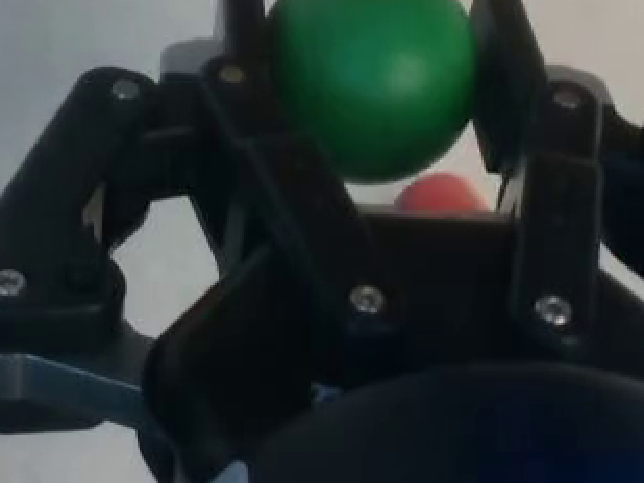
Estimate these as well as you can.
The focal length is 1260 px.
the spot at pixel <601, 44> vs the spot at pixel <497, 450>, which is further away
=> The spot at pixel <601, 44>
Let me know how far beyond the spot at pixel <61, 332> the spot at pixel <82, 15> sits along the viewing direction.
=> Roughly 21.5 centimetres
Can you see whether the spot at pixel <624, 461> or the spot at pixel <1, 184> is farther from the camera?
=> The spot at pixel <1, 184>
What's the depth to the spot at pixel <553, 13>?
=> Roughly 40.8 centimetres
